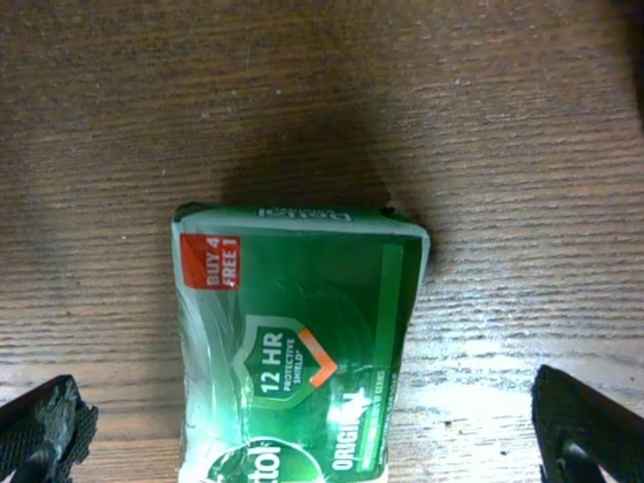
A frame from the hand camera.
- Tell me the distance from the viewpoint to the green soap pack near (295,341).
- 92 mm
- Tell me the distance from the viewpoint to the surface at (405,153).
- 114 mm
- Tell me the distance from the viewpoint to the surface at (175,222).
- 87 mm
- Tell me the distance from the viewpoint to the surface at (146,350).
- 125 mm
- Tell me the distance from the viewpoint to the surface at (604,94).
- 113 mm
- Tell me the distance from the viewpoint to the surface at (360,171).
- 114 mm
